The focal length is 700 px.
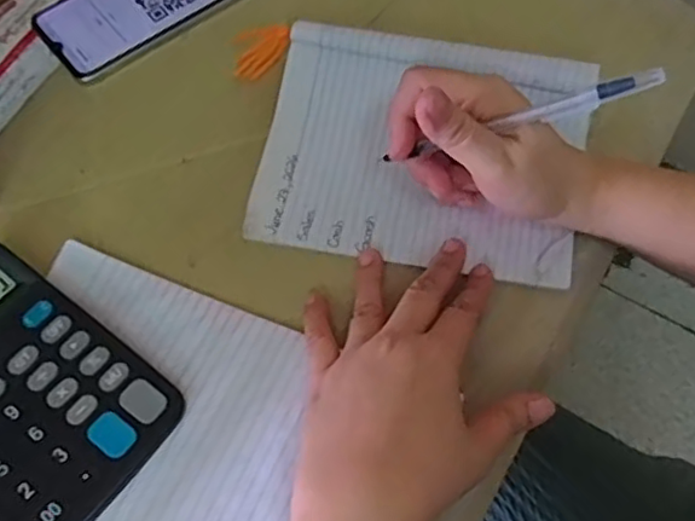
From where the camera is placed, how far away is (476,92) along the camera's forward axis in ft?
1.193

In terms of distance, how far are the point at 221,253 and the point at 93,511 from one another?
15.8 cm

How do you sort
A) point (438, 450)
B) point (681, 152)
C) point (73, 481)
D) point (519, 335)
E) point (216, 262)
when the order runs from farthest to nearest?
point (681, 152)
point (216, 262)
point (519, 335)
point (73, 481)
point (438, 450)

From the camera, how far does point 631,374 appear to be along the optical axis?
3.567 feet

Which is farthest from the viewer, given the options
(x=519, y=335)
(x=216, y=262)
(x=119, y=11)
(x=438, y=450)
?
(x=119, y=11)

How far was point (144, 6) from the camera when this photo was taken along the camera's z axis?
0.513 meters

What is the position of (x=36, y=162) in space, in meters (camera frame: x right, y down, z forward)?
(-0.196, -0.062, 0.465)

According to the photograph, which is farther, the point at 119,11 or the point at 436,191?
the point at 119,11

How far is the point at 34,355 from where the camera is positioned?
1.241 feet

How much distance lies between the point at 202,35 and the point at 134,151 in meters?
0.102

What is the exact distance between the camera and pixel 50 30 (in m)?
0.505

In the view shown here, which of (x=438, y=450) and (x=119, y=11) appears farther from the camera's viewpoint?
(x=119, y=11)

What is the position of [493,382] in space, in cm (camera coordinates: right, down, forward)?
(8.0, 6.7, 37.4)

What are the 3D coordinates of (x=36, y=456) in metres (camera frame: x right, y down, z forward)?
(-0.152, 0.096, 0.357)

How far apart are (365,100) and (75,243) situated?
196mm

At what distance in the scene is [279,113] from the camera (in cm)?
45.2

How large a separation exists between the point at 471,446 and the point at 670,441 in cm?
86.0

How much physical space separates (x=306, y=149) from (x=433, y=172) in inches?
3.71

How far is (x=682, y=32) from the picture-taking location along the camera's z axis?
0.485 m

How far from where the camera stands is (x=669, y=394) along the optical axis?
3.499 ft

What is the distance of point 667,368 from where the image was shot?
1.085m

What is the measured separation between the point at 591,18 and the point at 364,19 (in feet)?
0.550

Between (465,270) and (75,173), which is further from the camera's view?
(75,173)
